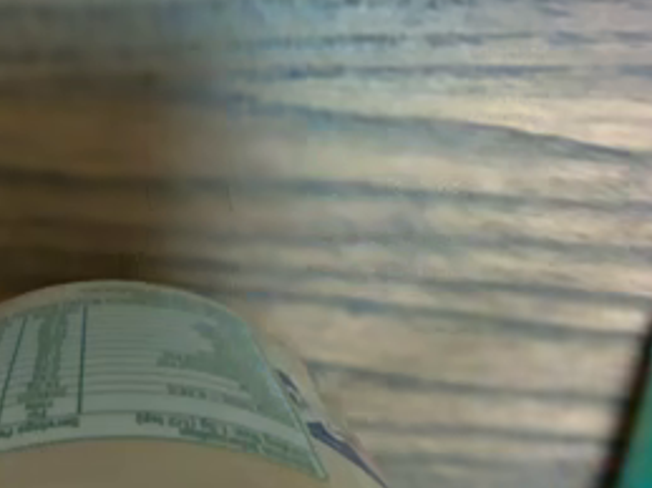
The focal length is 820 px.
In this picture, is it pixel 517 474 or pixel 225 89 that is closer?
pixel 225 89

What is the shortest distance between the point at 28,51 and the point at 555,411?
3.60 inches

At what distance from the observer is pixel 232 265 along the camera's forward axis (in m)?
0.11

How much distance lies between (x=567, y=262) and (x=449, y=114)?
0.03 metres

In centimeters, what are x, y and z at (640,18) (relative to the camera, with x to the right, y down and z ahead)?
(4.0, -3.0, 12.0)

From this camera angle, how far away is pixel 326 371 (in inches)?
4.69

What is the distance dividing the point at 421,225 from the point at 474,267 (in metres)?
0.01

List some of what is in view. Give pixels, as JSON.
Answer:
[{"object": "green-lidded jar", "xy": [84, 401]}]

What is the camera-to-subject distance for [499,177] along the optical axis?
0.392ft

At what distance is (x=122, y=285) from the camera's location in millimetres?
105

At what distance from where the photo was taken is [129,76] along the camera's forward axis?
0.336 feet

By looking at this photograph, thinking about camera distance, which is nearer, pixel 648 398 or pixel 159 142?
pixel 159 142

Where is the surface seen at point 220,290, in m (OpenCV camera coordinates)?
(-0.015, 0.006, 0.112)

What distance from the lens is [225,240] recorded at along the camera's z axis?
0.11 metres

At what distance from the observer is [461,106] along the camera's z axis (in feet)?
0.38

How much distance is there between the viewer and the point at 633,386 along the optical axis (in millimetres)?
133
